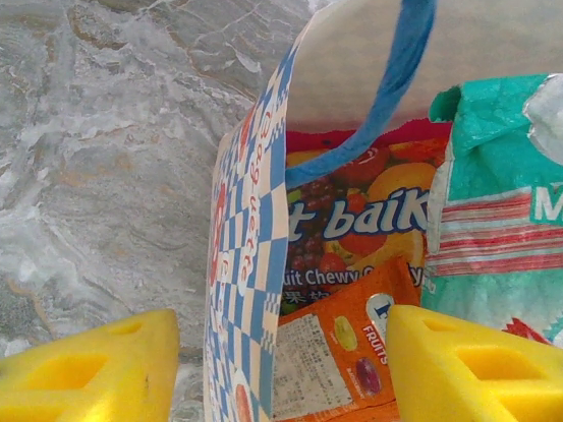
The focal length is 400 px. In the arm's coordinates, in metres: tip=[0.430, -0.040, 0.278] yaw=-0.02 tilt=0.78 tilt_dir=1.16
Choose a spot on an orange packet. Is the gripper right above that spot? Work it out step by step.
Orange packet: pixel (332, 371)
Spot straight below the gripper: (170, 296)
Gap right in the picture ≈ 0.074 m
Gap up in the picture ≈ -0.037 m
Picture right, in the arm's axes = (cos(yaw), sin(yaw)) = (cos(-0.02), sin(-0.02)) = (1.000, -0.020)
Picture up, in the arm's axes = (-sin(yaw), cos(yaw)) = (0.020, 1.000)
Move = gap right * picture right + gap up * picture up = 0.074 * (1.000, -0.020) + (-0.037) * (0.020, 1.000) = (0.073, -0.038) m
Goal = tip + move = (0.430, -0.040) + (0.073, -0.038) = (0.503, -0.078) m
Distance to move = sqrt(0.073^2 + (-0.038)^2) = 0.082 m
Lined up (within 0.02 m)? 0.082 >= 0.02, so no
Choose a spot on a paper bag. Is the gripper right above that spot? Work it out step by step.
Paper bag: pixel (510, 19)
Spot straight below the gripper: (170, 296)
Gap right in the picture ≈ 0.103 m
Gap up in the picture ≈ 0.114 m
Picture right, in the arm's axes = (cos(yaw), sin(yaw)) = (cos(-0.02), sin(-0.02)) = (1.000, -0.020)
Picture up, in the arm's axes = (-sin(yaw), cos(yaw)) = (0.020, 1.000)
Move = gap right * picture right + gap up * picture up = 0.103 * (1.000, -0.020) + 0.114 * (0.020, 1.000) = (0.105, 0.112) m
Goal = tip + move = (0.430, -0.040) + (0.105, 0.112) = (0.535, 0.072) m
Distance to move = sqrt(0.105^2 + 0.112^2) = 0.154 m
Lined up (within 0.02 m)? 0.154 >= 0.02, so no
